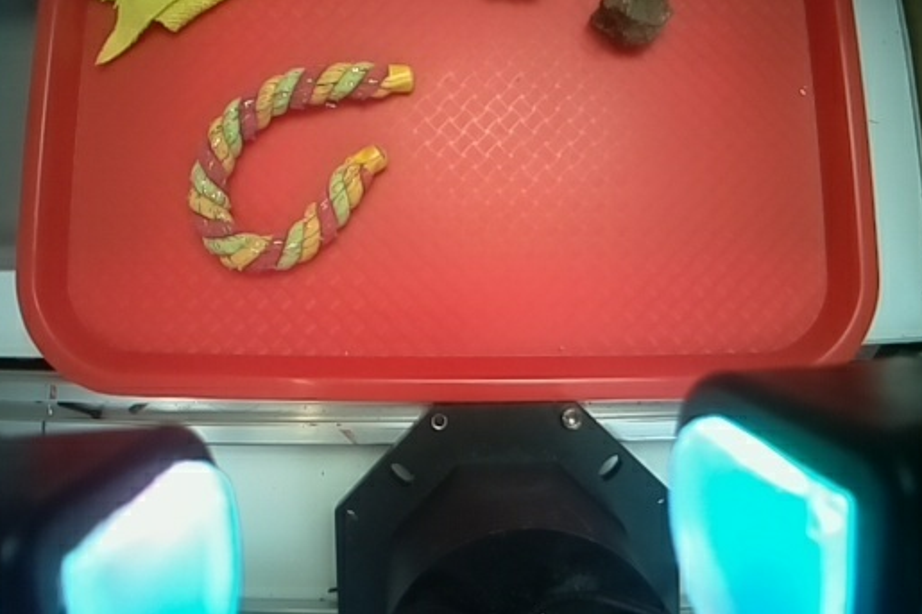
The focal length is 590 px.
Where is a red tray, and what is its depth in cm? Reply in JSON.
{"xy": [593, 222], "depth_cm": 30.1}
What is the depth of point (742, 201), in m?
0.303
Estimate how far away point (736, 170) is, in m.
0.305
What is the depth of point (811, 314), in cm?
30.0
